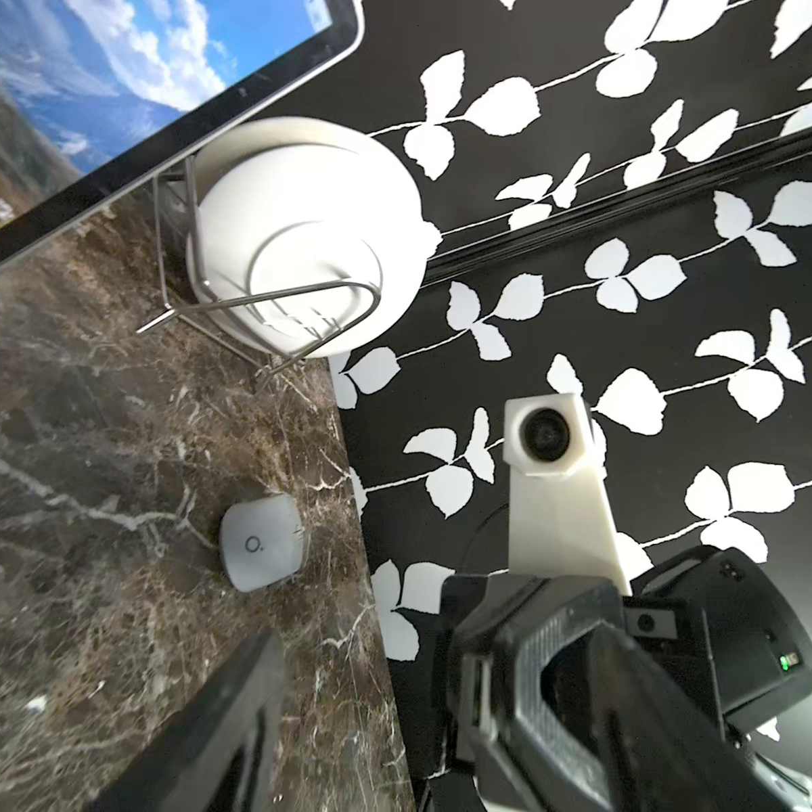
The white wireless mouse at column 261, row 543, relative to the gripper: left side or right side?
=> left
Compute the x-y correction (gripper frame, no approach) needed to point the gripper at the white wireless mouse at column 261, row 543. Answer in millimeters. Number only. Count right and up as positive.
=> (-129, -158)
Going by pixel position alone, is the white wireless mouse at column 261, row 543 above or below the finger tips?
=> above
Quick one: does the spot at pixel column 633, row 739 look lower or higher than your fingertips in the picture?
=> lower
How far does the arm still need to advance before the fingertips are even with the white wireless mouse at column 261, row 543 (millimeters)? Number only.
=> 194
